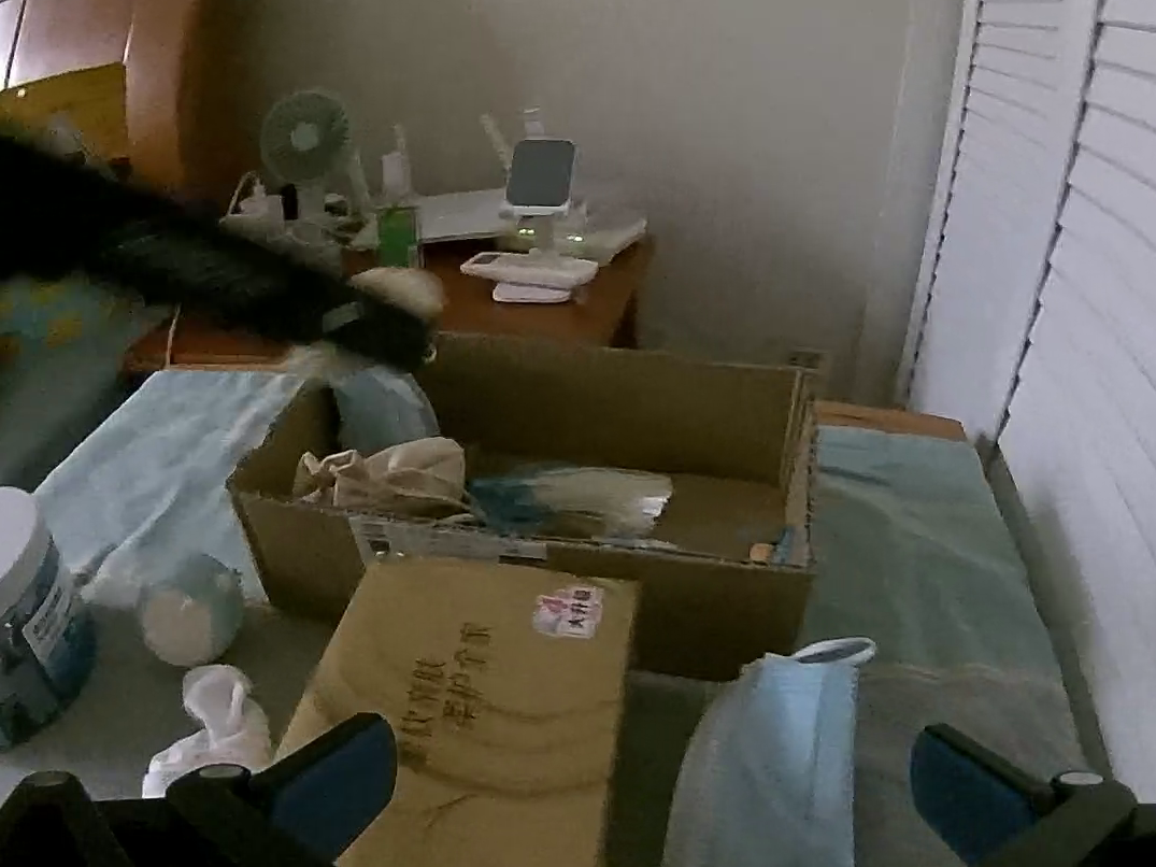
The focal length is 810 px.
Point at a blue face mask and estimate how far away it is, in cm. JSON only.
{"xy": [765, 781], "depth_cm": 23.0}
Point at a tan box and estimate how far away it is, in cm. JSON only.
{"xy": [496, 669], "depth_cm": 22.5}
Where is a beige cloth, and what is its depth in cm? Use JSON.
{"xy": [405, 480], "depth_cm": 30.6}
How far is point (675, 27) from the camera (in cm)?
76.8
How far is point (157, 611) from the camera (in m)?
0.266
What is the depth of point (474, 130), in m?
0.863
